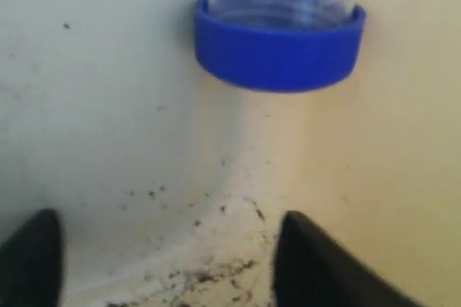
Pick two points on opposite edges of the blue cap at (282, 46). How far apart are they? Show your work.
Actual size ≈ 3.3 cm
Edges: (194, 41), (358, 51)
Size in the image = sqrt((358 - 194)^2 + (51 - 41)^2) = 164 px
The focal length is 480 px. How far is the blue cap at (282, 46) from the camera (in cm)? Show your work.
Distance = focal length * actual size / size in the image = 480 * 3.3 / 164 = 9.7 cm
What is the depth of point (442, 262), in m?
0.100
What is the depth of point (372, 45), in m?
0.103
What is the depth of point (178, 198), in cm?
13.5
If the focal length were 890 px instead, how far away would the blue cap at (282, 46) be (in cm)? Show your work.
Distance = focal length * actual size / size in the image = 890 * 3.3 / 164 = 17.9 cm
